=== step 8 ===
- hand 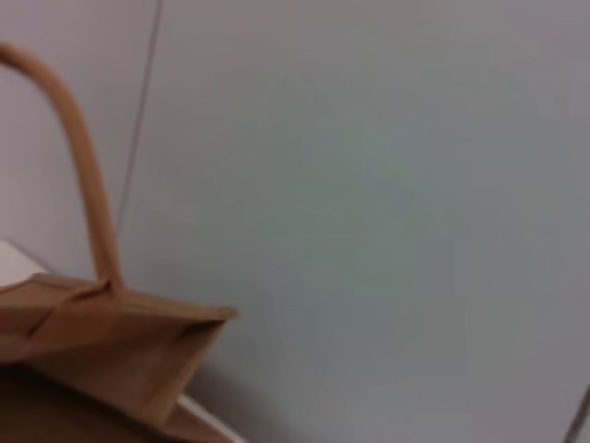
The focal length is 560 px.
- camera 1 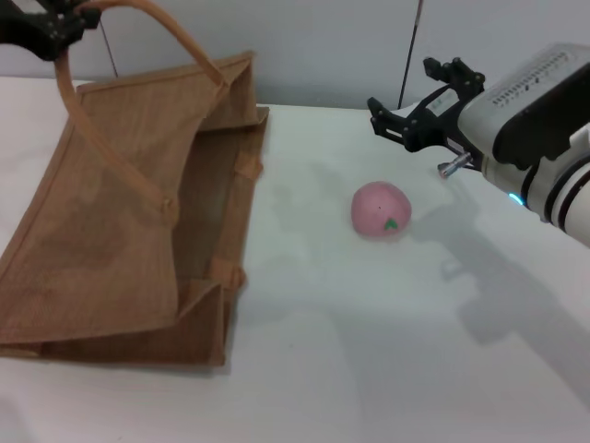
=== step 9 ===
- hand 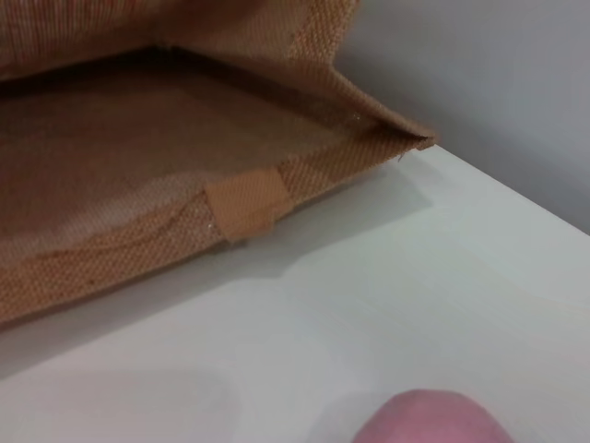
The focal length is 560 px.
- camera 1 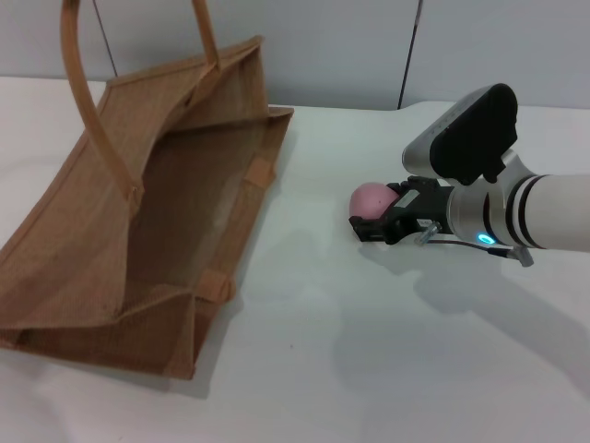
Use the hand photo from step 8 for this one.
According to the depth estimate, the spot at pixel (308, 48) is 15.3 inches from the camera.
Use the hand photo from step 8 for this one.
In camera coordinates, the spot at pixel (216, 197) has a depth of 17.9 inches.
